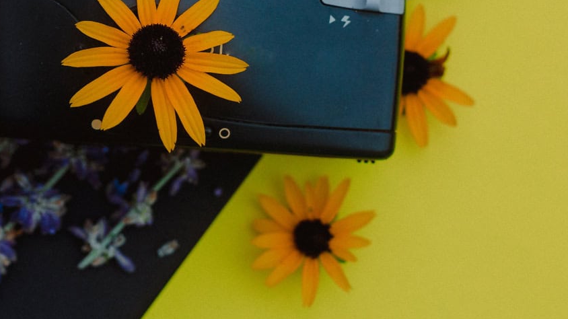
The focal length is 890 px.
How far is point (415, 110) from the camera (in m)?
0.296
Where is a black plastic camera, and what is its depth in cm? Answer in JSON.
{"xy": [267, 6], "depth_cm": 25.8}
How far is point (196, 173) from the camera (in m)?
0.302
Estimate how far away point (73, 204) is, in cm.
30.3
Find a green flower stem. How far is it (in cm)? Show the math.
Position in the image: (122, 223)
Endpoints: (79, 268), (182, 160)
Size in pixels = √((182 − 79)² + (268 − 160)²) = 149 px
True size ≈ 5.0 cm
Depth = focal length × true size ÷ size in pixels = 890 × 5.0 ÷ 149 = 29.9 cm
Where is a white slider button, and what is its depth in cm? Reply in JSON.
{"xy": [365, 1], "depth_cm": 25.9}
